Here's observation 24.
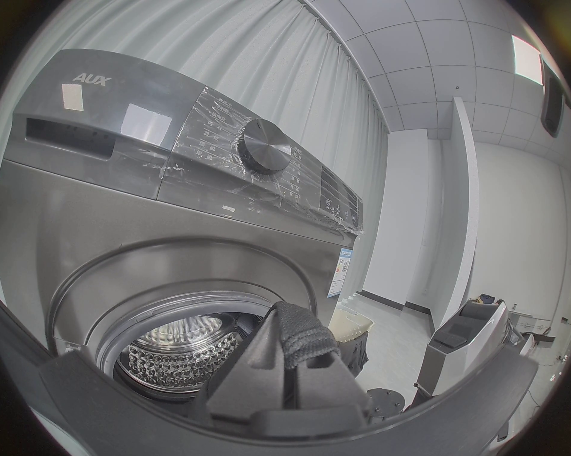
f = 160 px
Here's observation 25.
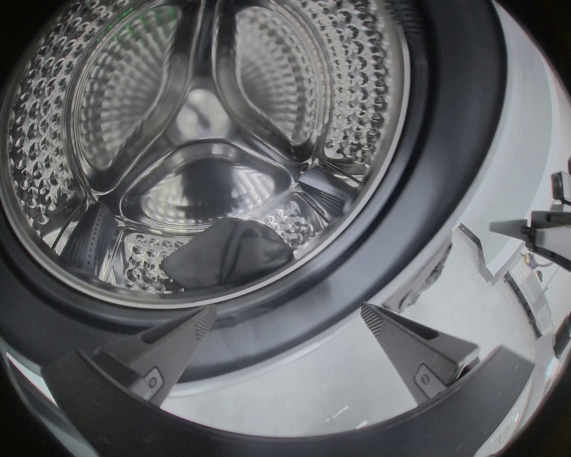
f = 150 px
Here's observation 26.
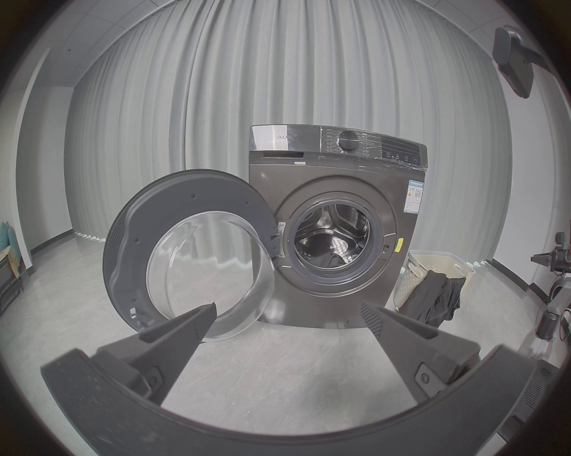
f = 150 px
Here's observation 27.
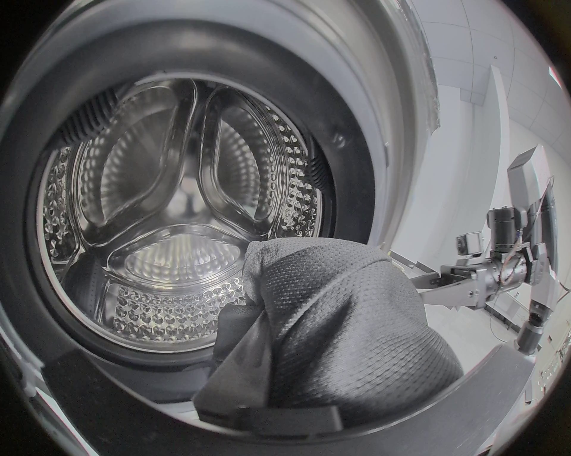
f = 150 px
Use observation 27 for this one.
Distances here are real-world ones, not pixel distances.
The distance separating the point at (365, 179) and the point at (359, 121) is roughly 4.7 centimeters.
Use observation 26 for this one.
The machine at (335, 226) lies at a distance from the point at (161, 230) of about 73.8 centimeters.
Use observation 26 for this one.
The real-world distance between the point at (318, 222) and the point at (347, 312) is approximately 45.5 centimeters.
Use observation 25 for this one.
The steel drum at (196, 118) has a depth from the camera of 18.9 centimeters.
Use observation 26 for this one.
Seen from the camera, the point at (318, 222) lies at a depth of 79.0 centimeters.
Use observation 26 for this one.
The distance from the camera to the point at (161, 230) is 23.0 centimeters.
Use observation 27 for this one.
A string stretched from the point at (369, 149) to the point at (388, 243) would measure 18.5 centimeters.
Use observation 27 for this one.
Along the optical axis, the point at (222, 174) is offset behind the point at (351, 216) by 17.1 centimeters.
